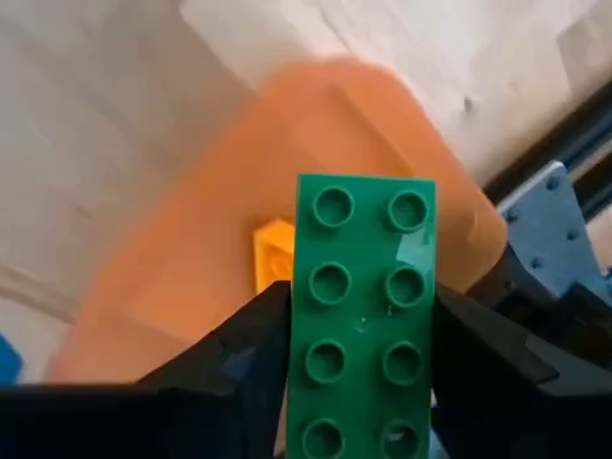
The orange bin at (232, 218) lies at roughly 21.9 cm from the camera.
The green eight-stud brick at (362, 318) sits 8.8 cm from the camera.
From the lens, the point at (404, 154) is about 22.8 cm away.
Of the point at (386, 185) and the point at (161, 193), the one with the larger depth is the point at (161, 193).
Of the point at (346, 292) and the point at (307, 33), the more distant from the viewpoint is the point at (307, 33).
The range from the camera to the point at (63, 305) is 21.9 cm.
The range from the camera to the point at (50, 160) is 18.0 cm.
